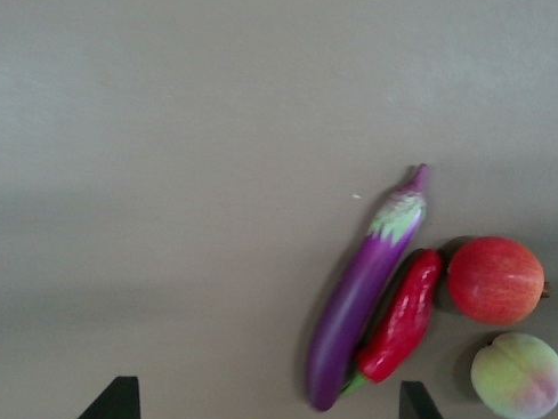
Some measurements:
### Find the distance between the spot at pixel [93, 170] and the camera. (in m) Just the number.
0.391

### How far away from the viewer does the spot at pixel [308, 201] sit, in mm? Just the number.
404

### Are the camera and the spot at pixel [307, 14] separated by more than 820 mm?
No

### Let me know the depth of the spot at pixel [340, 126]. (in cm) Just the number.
39.3

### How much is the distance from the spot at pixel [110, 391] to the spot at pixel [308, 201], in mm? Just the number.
288

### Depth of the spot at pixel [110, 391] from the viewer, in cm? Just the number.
13.5

